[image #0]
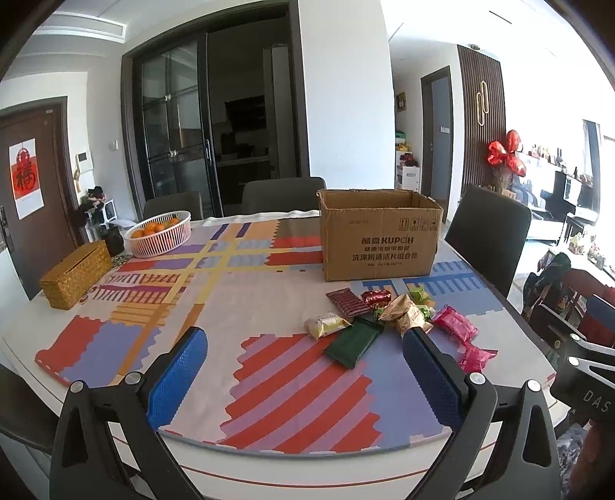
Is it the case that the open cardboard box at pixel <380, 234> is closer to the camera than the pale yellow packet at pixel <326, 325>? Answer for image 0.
No
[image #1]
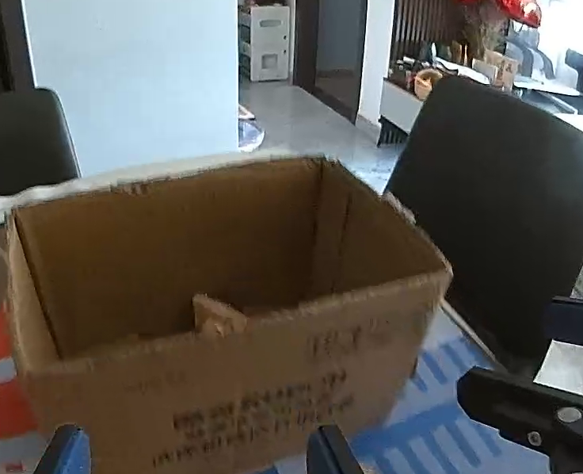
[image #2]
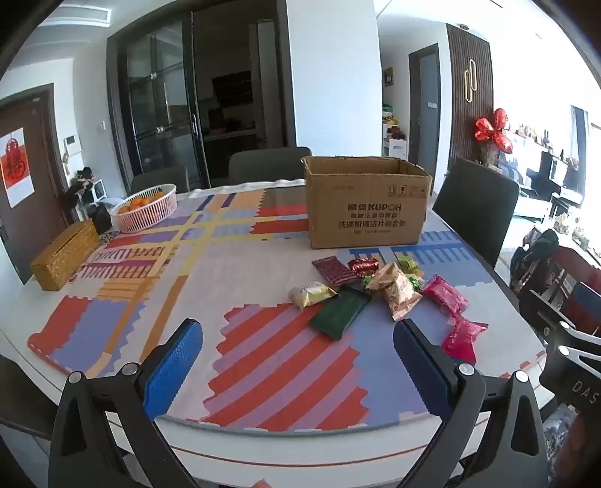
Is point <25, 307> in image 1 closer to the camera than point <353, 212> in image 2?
Yes
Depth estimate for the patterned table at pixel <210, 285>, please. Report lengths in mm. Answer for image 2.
383 millimeters
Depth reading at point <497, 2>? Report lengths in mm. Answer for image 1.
2279 millimeters
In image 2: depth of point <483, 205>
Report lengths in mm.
647 millimeters
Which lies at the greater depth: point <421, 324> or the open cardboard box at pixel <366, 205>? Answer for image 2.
The open cardboard box at pixel <366, 205>
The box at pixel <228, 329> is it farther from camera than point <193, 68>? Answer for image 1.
No
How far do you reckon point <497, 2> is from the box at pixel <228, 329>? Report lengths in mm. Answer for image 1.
2735 millimeters
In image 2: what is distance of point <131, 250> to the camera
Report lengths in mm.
508 millimeters
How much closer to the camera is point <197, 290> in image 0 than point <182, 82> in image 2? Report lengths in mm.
765 millimeters
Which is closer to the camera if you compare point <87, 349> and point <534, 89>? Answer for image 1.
Point <87, 349>
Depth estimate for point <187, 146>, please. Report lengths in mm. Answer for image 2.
1562 millimeters
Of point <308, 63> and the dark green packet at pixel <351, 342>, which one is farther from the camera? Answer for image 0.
Point <308, 63>
